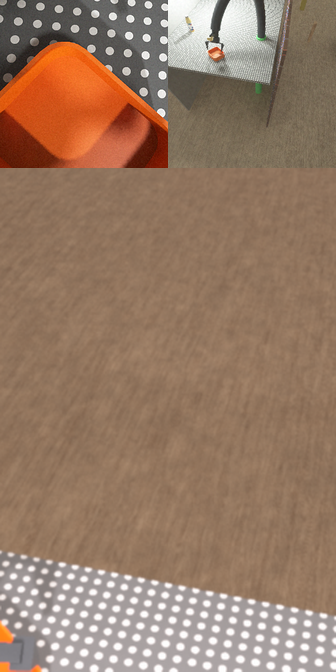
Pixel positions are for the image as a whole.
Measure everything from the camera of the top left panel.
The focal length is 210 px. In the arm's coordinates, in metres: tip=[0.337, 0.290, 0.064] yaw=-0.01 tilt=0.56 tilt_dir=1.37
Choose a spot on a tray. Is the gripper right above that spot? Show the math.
Tray: pixel (72, 124)
Going straight down, the gripper lands at: (83, 130)
Offset right in the picture ≈ -0.008 m
Offset up in the picture ≈ 0.005 m
Picture right, in the arm's axes = (cos(yaw), sin(yaw)) = (cos(-0.01), sin(-0.01)) = (1.000, -0.010)
Picture up, in the arm's axes = (-sin(yaw), cos(yaw)) = (0.010, 1.000)
Move = offset right × picture right + offset up × picture up = -0.008 × (1.000, -0.010) + 0.005 × (0.010, 1.000) = (-0.008, 0.005) m
Target = tip + move = (0.337, 0.290) + (-0.008, 0.005) = (0.329, 0.295) m
Length of the move = √((-0.008)² + 0.005²) = 0.009 m
Lined up (within 0.02 m)? 0.009 < 0.02, so yes
